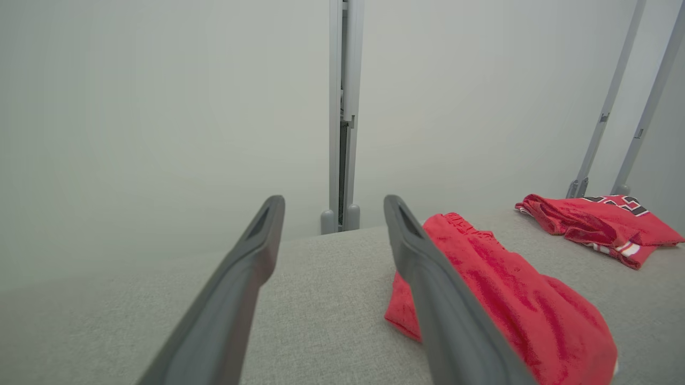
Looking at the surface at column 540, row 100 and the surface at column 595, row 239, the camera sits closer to the surface at column 595, row 239.
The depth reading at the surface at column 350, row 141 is 68.5 cm.
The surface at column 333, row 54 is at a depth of 57.9 cm.
